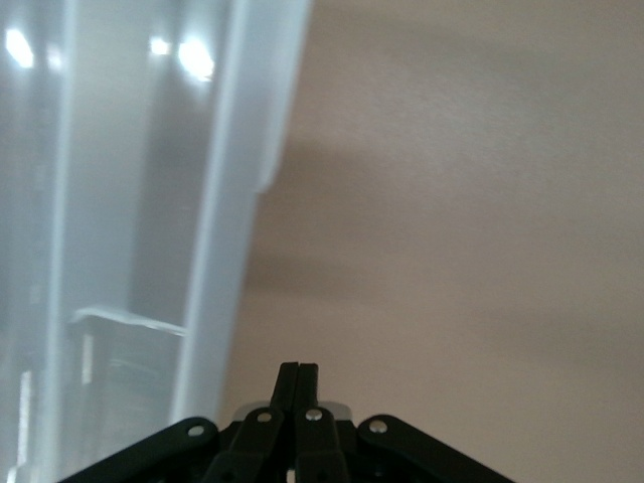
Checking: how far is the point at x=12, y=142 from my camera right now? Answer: 27.1 centimeters
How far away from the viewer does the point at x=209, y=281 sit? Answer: 29.0 centimeters
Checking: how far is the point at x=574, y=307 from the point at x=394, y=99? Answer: 20.2 centimeters
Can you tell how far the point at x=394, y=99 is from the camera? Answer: 26.3 centimeters
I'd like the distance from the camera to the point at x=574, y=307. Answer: 28.8 centimeters
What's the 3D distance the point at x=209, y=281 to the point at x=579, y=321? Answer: 27.9 centimeters
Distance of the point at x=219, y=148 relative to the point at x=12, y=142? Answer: 14.7 centimeters
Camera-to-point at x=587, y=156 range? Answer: 26.2 centimeters
